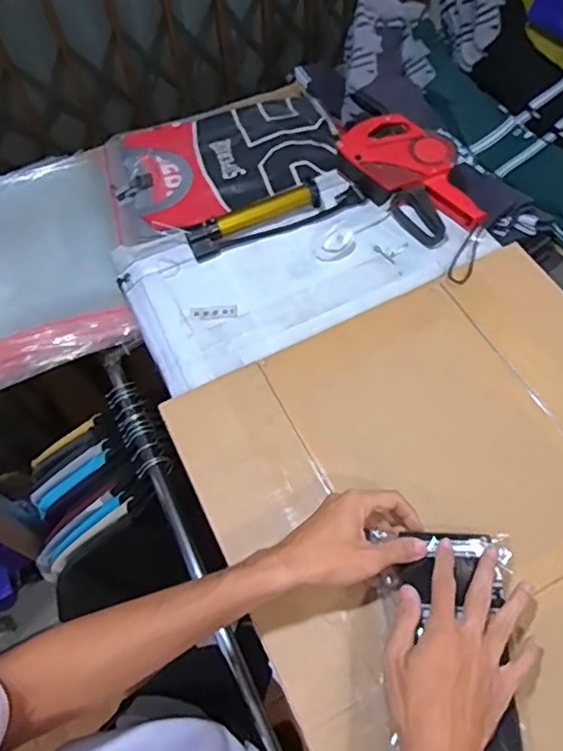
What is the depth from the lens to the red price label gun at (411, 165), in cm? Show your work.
Opposite edges: (343, 168), (486, 213)
Real size across the line of sight: about 20.9 cm
Size in pixels = sqrt((486 - 343)^2 + (213 - 168)^2) = 150 px
Focal length: about 570 px
Depth = focal length * real size / size in pixels = 570 * 20.9 / 150 = 79.4 cm
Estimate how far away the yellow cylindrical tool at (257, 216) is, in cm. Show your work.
Opposite edges: (190, 248), (318, 192)
Real size across the line of sight: about 19.1 cm
Size in pixels = sqrt((318 - 190)^2 + (248 - 192)^2) = 140 px
Depth = focal length * real size / size in pixels = 570 * 19.1 / 140 = 77.8 cm
